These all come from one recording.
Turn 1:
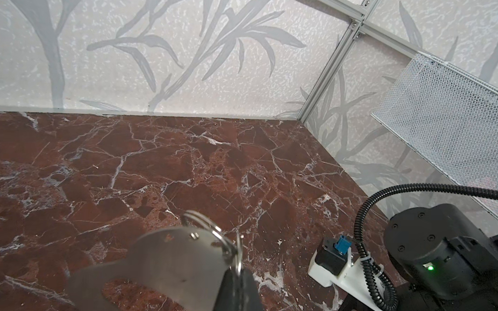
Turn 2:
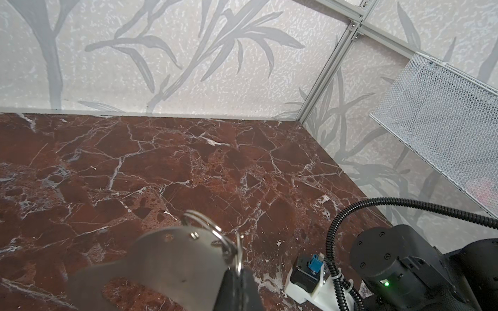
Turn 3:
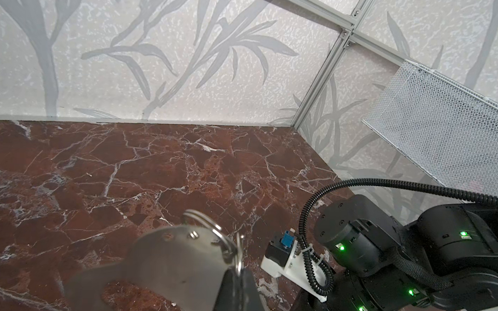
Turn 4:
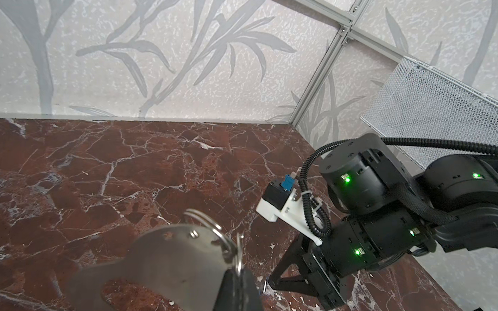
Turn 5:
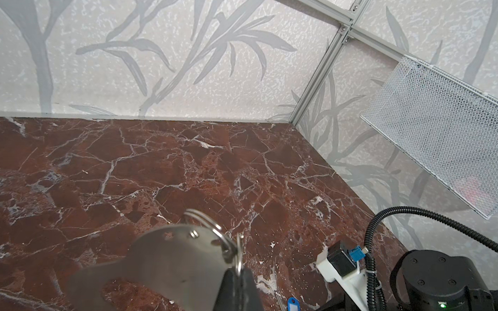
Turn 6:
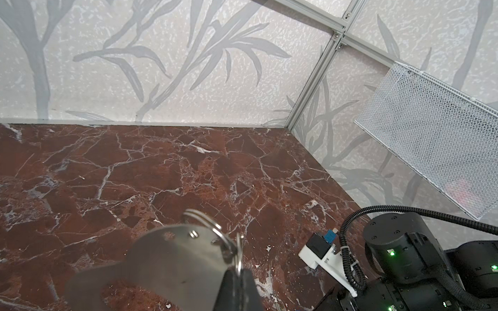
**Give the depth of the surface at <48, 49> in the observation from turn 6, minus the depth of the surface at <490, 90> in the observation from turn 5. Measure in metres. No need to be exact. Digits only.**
-0.13

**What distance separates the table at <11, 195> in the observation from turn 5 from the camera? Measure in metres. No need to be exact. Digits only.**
0.35

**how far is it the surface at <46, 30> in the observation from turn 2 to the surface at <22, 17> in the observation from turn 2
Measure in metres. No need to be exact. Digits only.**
0.03

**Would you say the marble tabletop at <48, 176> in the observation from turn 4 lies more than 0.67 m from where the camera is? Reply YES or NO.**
NO.

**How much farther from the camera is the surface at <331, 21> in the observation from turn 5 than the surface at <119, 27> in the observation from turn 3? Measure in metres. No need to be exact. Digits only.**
0.30

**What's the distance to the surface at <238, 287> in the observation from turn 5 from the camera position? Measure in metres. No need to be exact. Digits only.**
0.08

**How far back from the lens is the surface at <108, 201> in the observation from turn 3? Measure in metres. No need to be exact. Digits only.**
0.41

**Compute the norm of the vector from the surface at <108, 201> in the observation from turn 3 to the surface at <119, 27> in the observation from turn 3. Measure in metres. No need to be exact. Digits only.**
0.34

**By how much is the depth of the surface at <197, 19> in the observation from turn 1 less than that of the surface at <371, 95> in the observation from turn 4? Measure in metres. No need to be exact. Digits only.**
0.22

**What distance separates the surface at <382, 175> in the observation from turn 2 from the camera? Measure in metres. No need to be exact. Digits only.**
0.78

